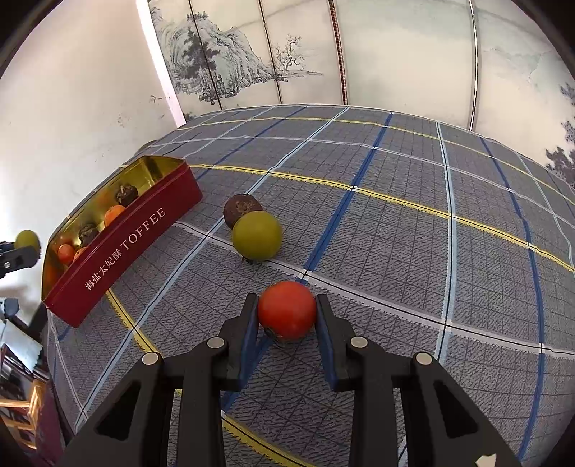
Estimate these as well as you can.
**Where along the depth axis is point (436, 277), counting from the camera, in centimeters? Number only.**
13.0

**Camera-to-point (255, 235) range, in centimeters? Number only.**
14.9

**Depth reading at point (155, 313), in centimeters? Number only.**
14.9

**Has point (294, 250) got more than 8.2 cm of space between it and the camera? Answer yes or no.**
yes

